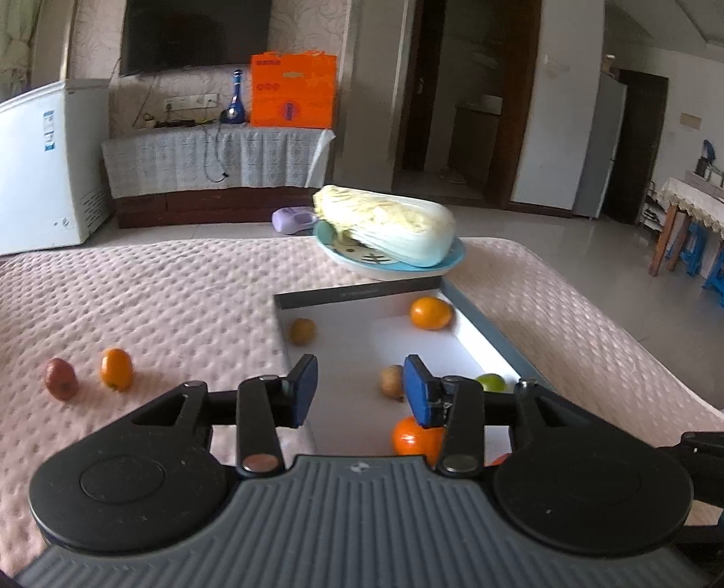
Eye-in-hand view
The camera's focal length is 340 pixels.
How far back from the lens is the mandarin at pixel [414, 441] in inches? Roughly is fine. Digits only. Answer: 7
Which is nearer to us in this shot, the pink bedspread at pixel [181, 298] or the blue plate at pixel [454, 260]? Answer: pink bedspread
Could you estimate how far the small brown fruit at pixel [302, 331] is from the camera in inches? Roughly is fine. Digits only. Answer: 11
